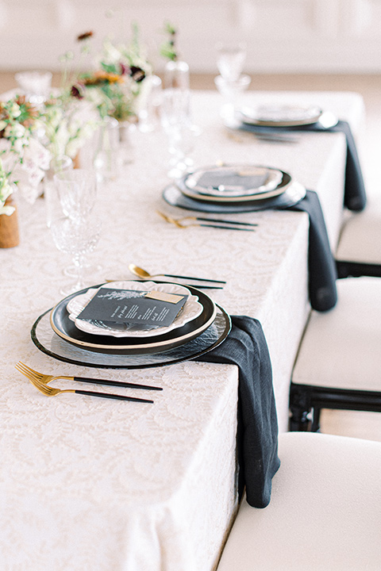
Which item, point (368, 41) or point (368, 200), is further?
point (368, 41)

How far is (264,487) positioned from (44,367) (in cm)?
40

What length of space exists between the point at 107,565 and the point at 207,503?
182 millimetres

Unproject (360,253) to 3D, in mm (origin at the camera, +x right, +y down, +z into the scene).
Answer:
(558, -105, 2215)

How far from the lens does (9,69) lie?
815cm

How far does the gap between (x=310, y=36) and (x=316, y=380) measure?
6378 mm

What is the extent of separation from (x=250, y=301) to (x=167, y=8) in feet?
22.8

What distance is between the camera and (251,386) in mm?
1040

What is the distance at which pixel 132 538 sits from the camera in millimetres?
744

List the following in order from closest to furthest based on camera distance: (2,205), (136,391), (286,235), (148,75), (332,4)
(136,391) → (2,205) → (286,235) → (148,75) → (332,4)

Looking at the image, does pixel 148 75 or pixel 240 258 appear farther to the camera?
pixel 148 75

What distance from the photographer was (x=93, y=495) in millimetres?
761

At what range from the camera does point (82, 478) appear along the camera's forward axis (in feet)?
2.59

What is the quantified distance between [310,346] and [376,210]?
93 centimetres

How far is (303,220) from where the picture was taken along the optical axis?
1600 mm

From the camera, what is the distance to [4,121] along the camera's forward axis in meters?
1.41

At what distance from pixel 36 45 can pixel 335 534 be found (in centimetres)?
792

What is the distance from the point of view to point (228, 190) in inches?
66.9

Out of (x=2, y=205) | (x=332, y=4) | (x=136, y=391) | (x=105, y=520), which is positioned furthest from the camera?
(x=332, y=4)

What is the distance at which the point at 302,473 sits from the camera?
1177 mm

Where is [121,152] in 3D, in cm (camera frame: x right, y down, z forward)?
(-22, -41, 211)

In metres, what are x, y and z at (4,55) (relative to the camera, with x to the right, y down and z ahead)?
(-2.24, -2.76, 8.12)
